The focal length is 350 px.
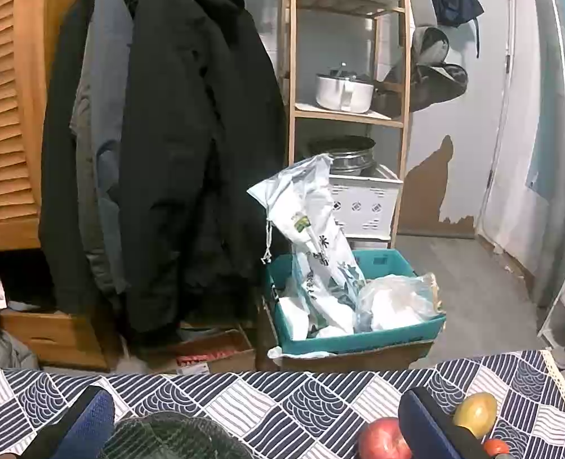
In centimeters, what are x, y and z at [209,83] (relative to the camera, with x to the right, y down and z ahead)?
(-12.8, -27.5, 59.0)

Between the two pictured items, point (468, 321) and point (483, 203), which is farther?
point (483, 203)

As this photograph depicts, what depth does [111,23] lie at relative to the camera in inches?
19.49

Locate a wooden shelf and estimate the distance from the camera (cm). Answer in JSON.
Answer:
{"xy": [349, 117], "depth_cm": 80.3}

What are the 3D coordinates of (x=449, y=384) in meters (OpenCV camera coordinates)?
(0.276, 0.235, 0.469)

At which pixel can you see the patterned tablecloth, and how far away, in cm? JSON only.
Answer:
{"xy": [302, 415], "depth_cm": 41.5}

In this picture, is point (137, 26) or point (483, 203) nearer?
point (137, 26)

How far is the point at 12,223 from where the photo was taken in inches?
24.61

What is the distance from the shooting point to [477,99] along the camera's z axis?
60.71 inches

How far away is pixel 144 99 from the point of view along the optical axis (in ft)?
1.684

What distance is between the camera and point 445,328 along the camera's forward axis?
1.172 metres

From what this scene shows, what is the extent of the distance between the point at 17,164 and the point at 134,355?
2.073 ft

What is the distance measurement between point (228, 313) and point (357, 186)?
43.6 cm

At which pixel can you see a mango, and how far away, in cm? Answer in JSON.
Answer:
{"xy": [475, 414], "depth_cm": 37.4}

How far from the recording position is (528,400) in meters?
0.439

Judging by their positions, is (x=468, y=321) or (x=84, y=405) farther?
(x=468, y=321)

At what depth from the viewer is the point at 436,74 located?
30.73 inches

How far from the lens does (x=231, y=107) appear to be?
23.96 inches

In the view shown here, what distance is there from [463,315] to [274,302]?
973mm

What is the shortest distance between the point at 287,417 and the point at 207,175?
0.440 meters

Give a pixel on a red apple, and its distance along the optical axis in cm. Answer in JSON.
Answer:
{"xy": [384, 445], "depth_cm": 33.5}
